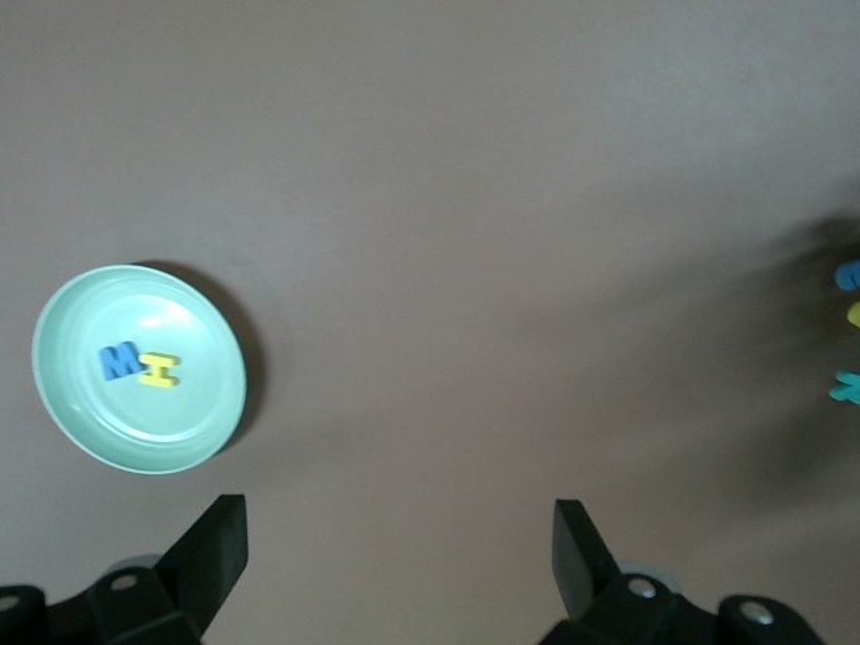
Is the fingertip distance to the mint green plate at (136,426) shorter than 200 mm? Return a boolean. false
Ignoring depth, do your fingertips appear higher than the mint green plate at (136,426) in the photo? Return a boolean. false
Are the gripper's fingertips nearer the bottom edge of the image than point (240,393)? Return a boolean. true
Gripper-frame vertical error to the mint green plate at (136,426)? down by 64 mm
